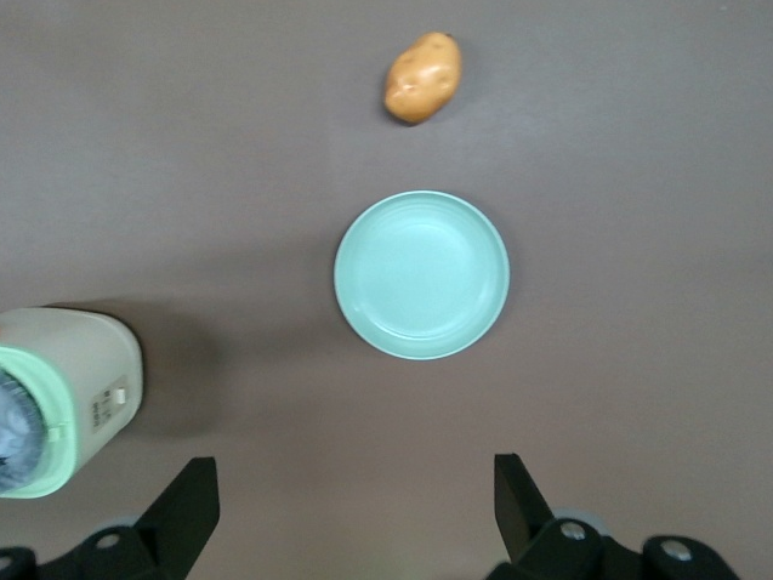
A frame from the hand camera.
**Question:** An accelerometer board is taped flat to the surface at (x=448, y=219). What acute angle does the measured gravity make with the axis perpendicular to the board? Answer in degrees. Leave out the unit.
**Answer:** 11

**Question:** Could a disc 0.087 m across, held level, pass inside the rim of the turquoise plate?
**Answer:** yep

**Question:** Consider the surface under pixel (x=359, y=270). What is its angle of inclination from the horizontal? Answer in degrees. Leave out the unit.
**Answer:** 12

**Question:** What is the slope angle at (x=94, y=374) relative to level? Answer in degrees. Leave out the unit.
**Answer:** 85

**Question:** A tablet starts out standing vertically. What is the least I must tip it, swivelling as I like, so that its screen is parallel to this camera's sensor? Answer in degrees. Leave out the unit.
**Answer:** 77

